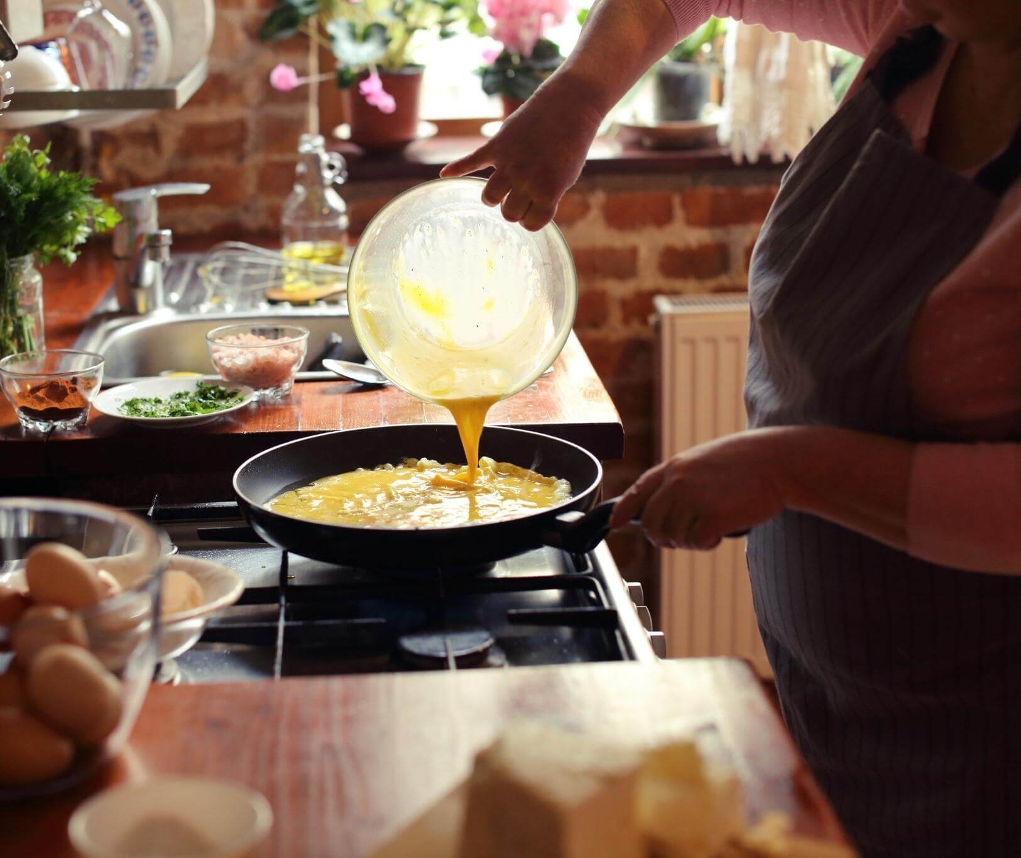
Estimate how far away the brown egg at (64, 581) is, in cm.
79.6
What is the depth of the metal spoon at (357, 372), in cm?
189.1
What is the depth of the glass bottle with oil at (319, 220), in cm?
252.9
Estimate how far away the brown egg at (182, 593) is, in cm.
99.8
